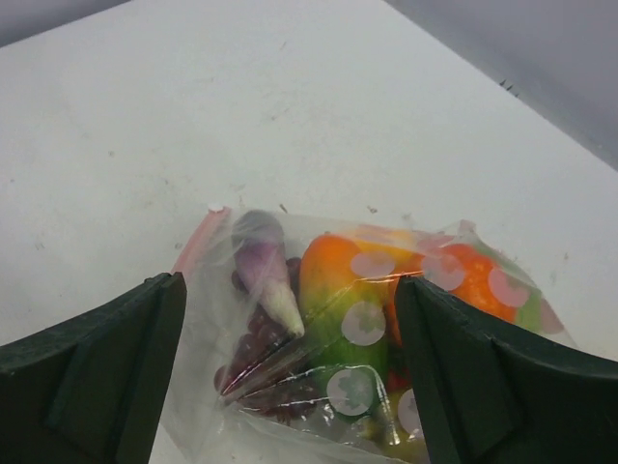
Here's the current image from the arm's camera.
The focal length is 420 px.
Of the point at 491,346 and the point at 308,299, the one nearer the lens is the point at 491,346.
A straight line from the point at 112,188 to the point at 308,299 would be 26.8 centimetres long.
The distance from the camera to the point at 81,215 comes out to 40.0 centimetres.
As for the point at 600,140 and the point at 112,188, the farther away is the point at 600,140.
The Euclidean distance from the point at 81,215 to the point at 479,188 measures 41.8 centimetres.
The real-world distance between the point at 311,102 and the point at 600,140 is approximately 36.9 centimetres.
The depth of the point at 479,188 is 47.1 centimetres.
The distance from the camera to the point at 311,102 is 50.9 centimetres.
